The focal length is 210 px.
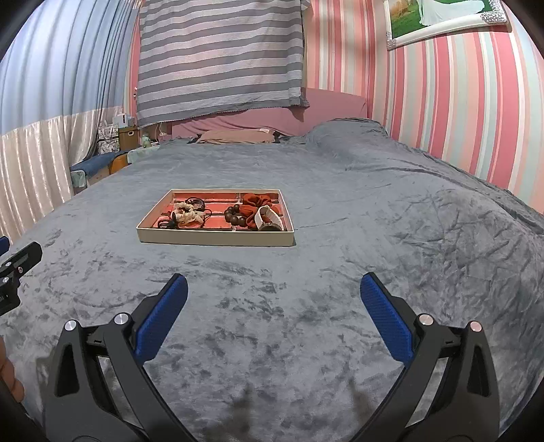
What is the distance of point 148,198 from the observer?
2.016 ft

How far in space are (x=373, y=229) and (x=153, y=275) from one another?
0.472 metres

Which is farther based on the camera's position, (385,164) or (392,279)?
(385,164)

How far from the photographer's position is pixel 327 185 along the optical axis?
771 mm

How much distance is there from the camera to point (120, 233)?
41.8 centimetres

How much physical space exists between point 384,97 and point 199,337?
213.5cm

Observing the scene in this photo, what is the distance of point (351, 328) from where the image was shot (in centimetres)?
25.2

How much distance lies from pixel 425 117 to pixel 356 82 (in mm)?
1098

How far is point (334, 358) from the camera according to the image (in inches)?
8.36

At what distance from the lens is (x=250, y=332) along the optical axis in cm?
24.6

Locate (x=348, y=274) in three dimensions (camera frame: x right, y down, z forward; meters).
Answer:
(0.133, 0.101, 0.340)

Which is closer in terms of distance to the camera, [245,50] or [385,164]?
[385,164]

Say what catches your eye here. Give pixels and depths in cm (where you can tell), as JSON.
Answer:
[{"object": "rust-red scrunchie", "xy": [254, 203]}, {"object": "cream scrunchie", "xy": [185, 213], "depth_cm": 46.3}, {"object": "white band", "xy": [270, 217]}, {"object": "dark bead bracelet", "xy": [234, 215]}]

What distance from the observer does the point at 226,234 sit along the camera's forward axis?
1.301 ft

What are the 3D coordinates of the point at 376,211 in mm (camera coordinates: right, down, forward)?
(284, -14, 520)

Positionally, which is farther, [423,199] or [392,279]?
[423,199]

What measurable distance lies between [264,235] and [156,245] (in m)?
0.226

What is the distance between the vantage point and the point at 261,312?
275mm
